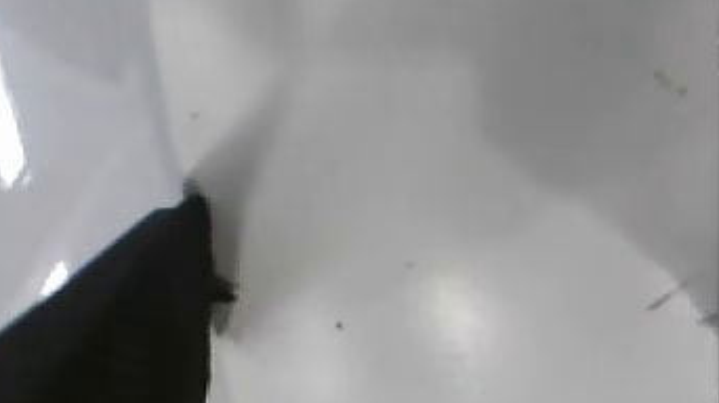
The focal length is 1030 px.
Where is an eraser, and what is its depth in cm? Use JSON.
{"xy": [444, 114], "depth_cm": 12.2}
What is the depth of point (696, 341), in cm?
13.2
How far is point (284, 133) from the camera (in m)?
0.12
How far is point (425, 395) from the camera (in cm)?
13.7
